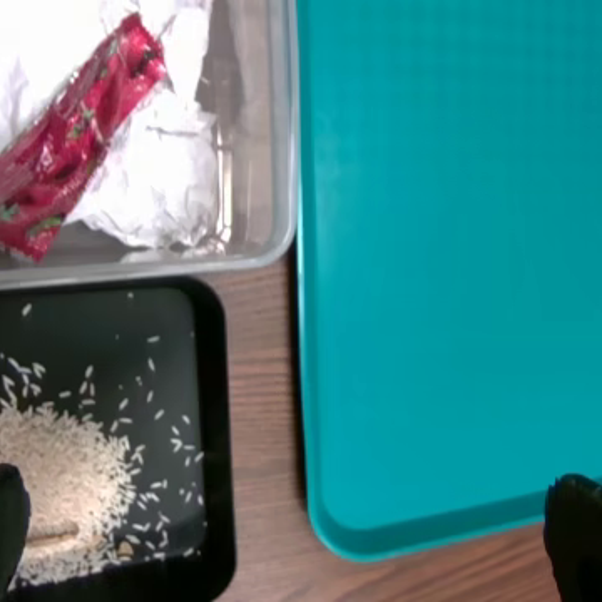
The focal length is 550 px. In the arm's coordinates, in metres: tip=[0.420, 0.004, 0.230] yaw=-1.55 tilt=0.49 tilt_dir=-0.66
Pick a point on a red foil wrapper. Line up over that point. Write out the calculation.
Red foil wrapper: at (25, 189)
Going straight down, the gripper lands at: (160, 328)
Error right in the picture ≈ -0.063 m
Error up in the picture ≈ 0.071 m
Picture right, in the arm's axes = (cos(yaw), sin(yaw)) = (cos(-1.55), sin(-1.55)) = (0.021, -1.000)
Picture up, in the arm's axes = (-sin(yaw), cos(yaw)) = (1.000, 0.021)
Move = error right × picture right + error up × picture up = -0.063 × (0.021, -1.000) + 0.071 × (1.000, 0.021) = (0.070, 0.064) m
Goal = tip + move = (0.420, 0.004) + (0.070, 0.064) = (0.490, 0.068) m
Length of the move = √(0.070² + 0.064²) = 0.095 m
Already lined up (within 0.02 m)? 0.095 ≥ 0.02, so no
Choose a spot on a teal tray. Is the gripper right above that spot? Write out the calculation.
Teal tray: at (485, 106)
Going straight down, the gripper lands at: (160, 328)
Error right in the picture ≈ 0.219 m
Error up in the picture ≈ 0.146 m
Picture right, in the arm's axes = (cos(yaw), sin(yaw)) = (cos(-1.55), sin(-1.55)) = (0.021, -1.000)
Picture up, in the arm's axes = (-sin(yaw), cos(yaw)) = (1.000, 0.021)
Move = error right × picture right + error up × picture up = 0.219 × (0.021, -1.000) + 0.146 × (1.000, 0.021) = (0.151, -0.216) m
Goal = tip + move = (0.420, 0.004) + (0.151, -0.216) = (0.571, -0.212) m
Length of the move = √(0.151² + (-0.216)²) = 0.264 m
Lined up (within 0.02 m)? 0.264 ≥ 0.02, so no
